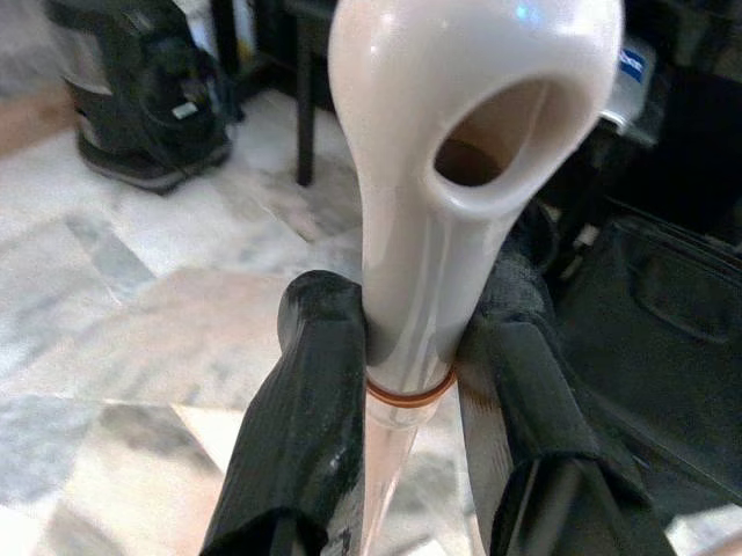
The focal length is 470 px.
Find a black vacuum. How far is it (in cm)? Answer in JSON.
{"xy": [151, 93], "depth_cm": 94.2}
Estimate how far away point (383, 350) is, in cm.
9.1
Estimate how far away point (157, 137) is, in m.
1.011
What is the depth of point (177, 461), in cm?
78.2
